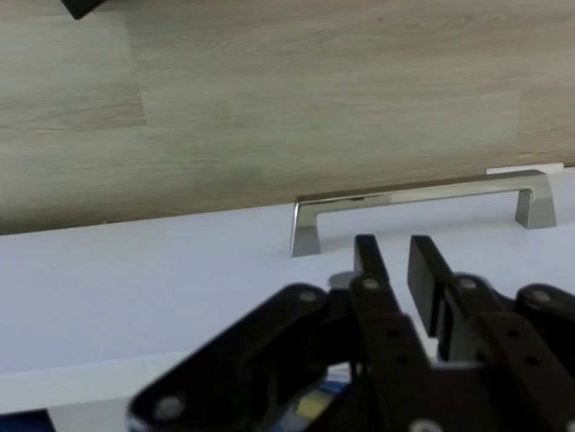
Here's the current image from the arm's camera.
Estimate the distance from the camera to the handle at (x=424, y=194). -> Roughly 0.243 metres
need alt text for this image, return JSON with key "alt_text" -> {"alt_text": "Wrist camera view of a black gripper near a silver handle on a white drawer front above a wood-look floor"}
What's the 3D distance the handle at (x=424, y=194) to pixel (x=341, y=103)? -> Roughly 0.784 metres
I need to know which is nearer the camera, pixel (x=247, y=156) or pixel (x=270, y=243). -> Pixel (x=270, y=243)
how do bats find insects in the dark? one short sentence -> Many bats use echolocation, making high-pitched calls and listening for the echoes.
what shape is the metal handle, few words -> straight bar with two angled legs
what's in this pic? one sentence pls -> A black robot gripper is reaching toward a shiny metal handle on a white drawer, with a wood-look floor beyond it.
